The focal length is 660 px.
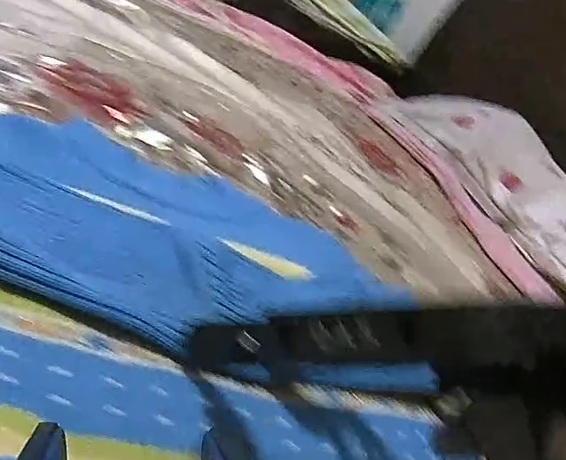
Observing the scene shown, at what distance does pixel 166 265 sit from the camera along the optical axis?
30.0 cm

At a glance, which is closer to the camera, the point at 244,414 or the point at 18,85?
the point at 244,414

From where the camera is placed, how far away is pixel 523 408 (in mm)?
205

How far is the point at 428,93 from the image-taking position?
1724 mm

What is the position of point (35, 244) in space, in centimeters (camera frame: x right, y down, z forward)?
(-10.2, 0.5, 25.9)

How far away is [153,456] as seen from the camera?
0.737 feet

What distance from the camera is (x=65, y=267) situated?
257 millimetres

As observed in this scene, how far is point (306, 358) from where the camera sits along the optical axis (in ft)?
0.708

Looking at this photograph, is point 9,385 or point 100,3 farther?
point 100,3

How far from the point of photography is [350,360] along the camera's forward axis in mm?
204

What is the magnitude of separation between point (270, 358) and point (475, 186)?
908 mm

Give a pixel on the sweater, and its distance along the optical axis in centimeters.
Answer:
[95,286], 26.2 centimeters

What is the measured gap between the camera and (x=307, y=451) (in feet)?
0.905

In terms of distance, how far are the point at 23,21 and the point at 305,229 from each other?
1.085 ft

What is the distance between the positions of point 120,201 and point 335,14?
5.245 feet

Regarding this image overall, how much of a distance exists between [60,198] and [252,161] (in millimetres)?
308

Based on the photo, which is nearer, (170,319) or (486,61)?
(170,319)

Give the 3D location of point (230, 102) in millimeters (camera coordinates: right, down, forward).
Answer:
(-54, -139, 711)
